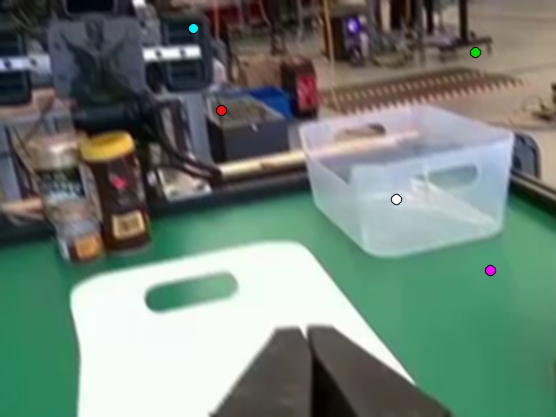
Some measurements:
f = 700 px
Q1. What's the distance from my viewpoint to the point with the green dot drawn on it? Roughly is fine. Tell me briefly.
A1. Looks like 555 cm.

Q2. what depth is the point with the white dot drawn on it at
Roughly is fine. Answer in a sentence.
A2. It's about 56 cm away.

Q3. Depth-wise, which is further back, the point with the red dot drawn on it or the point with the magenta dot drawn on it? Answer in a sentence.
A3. The point with the red dot drawn on it.

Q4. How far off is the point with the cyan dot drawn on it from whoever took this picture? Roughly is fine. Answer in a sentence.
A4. It's roughly 59 cm from the lens.

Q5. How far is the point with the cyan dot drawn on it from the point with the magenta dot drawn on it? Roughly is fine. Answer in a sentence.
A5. It comes to 31 cm.

